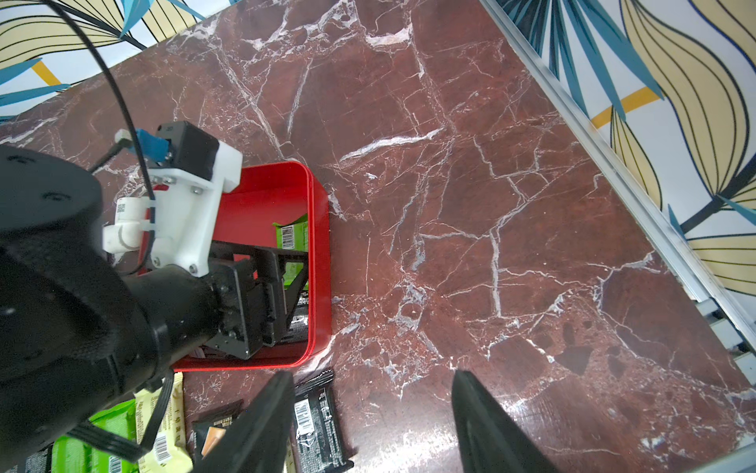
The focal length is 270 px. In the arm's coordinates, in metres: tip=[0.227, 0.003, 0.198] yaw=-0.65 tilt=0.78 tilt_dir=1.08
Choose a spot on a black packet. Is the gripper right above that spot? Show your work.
Black packet: pixel (319, 432)
Going straight down, the gripper lands at: (400, 343)
Offset right in the image ≈ -0.077 m
Offset up in the image ≈ -0.074 m
Image right, in the arm's axes = (cos(yaw), sin(yaw)) = (cos(-0.65), sin(-0.65)) = (0.796, -0.605)
Image up, in the arm's axes = (-sin(yaw), cos(yaw)) = (0.605, 0.796)
Move = offset right × image right + offset up × image up = -0.077 × (0.796, -0.605) + (-0.074) × (0.605, 0.796) = (-0.106, -0.012) m
Target = tip + move = (0.227, 0.003) + (-0.106, -0.012) = (0.121, -0.009) m
Length of the move = √((-0.106)² + (-0.012)²) = 0.107 m
Lined up (within 0.02 m)? 0.107 ≥ 0.02, so no
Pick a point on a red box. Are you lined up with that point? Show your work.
Red box: pixel (279, 192)
Going straight down, the gripper lands at: (400, 343)
Offset right in the image ≈ -0.145 m
Offset up in the image ≈ 0.162 m
Image right, in the arm's axes = (cos(yaw), sin(yaw)) = (cos(-0.65), sin(-0.65)) = (0.796, -0.605)
Image up, in the arm's axes = (-sin(yaw), cos(yaw)) = (0.605, 0.796)
Move = offset right × image right + offset up × image up = -0.145 × (0.796, -0.605) + 0.162 × (0.605, 0.796) = (-0.017, 0.217) m
Target = tip + move = (0.227, 0.003) + (-0.017, 0.217) = (0.210, 0.220) m
Length of the move = √((-0.017)² + 0.217²) = 0.218 m
Lined up (within 0.02 m)? 0.218 ≥ 0.02, so no
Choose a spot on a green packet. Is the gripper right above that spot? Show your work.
Green packet: pixel (75, 457)
Going straight down, the gripper lands at: (400, 343)
Offset right in the image ≈ -0.344 m
Offset up in the image ≈ -0.109 m
Image right, in the arm's axes = (cos(yaw), sin(yaw)) = (cos(-0.65), sin(-0.65)) = (0.796, -0.605)
Image up, in the arm's axes = (-sin(yaw), cos(yaw)) = (0.605, 0.796)
Move = offset right × image right + offset up × image up = -0.344 × (0.796, -0.605) + (-0.109) × (0.605, 0.796) = (-0.340, 0.121) m
Target = tip + move = (0.227, 0.003) + (-0.340, 0.121) = (-0.113, 0.124) m
Length of the move = √((-0.340)² + 0.121²) = 0.361 m
Lined up (within 0.02 m)? 0.361 ≥ 0.02, so no
